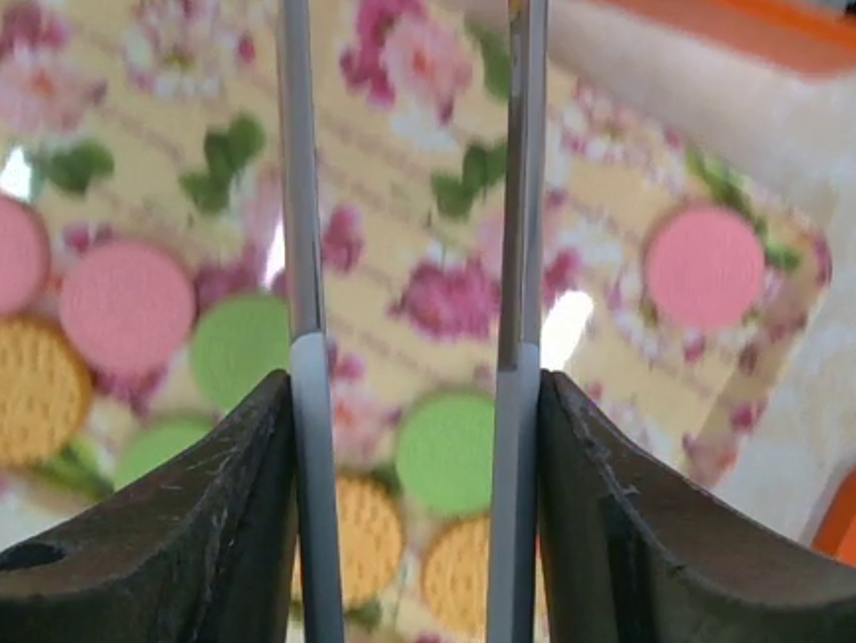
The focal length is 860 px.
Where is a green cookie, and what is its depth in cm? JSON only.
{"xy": [443, 444], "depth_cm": 30.0}
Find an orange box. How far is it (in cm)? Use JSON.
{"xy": [716, 6], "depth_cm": 25.9}
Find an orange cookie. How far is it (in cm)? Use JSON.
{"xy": [12, 372], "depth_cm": 28.1}
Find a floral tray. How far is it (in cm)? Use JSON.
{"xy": [99, 107], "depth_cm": 28.5}
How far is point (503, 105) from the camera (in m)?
0.298
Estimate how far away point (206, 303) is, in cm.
29.2
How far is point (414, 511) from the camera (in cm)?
30.7
